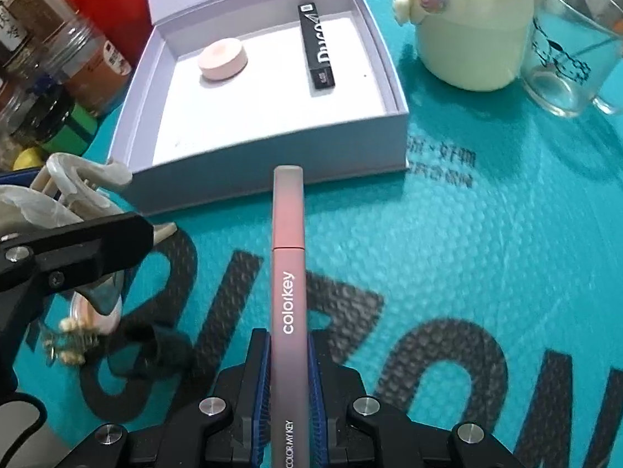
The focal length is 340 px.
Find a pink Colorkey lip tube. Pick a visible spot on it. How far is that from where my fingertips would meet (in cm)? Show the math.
Where the fingertips would meet: pixel (291, 342), depth ≈ 12.9 cm
Pink Colorkey lip tube: pixel (288, 270), depth ≈ 12.6 cm
Ahead = object depth − fingertip depth = 12.6 − 12.9 = -0.3 cm
Right of the fingertips ≈ -0.1 cm
Down from the fingertips ≈ -2.9 cm
Straight-line distance = √(ahead² + right² + down²) = √((-0.3)² + (-0.1)² + (-2.9)²) = 2.9 cm
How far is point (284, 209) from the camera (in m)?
0.136
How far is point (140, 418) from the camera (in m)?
0.216
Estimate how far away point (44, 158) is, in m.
0.335
